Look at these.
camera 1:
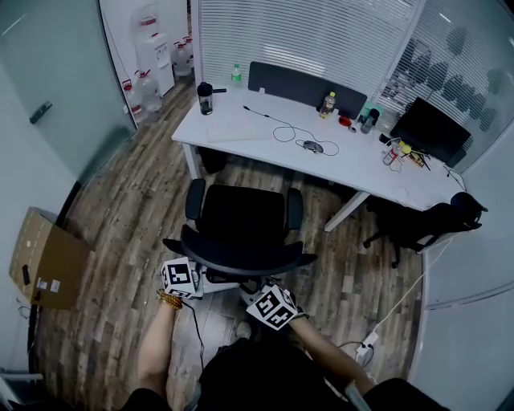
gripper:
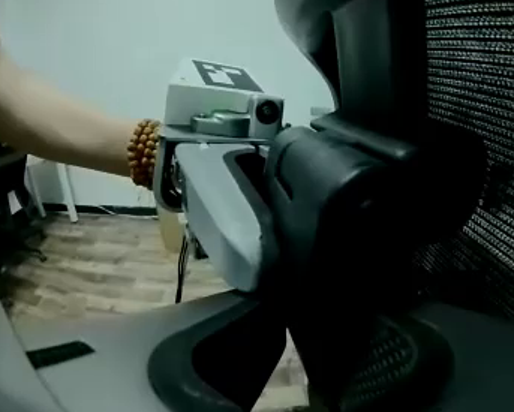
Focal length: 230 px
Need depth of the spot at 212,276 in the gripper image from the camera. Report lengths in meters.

The estimated depth of the spot at 212,276 in the gripper image from the camera is 1.6 meters.

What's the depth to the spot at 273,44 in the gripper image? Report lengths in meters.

The spot at 273,44 in the gripper image is at a depth of 1.5 meters.

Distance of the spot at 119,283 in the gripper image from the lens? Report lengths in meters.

The estimated depth of the spot at 119,283 in the gripper image from the camera is 1.5 meters.

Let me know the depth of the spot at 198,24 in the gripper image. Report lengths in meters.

From where the picture was taken, the spot at 198,24 in the gripper image is about 1.5 meters away.

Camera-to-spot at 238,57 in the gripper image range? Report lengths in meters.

The camera is separated from the spot at 238,57 in the gripper image by 1.6 meters.

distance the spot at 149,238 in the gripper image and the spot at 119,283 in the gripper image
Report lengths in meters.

Measured point to point, the spot at 149,238 in the gripper image and the spot at 119,283 in the gripper image are 0.5 meters apart.

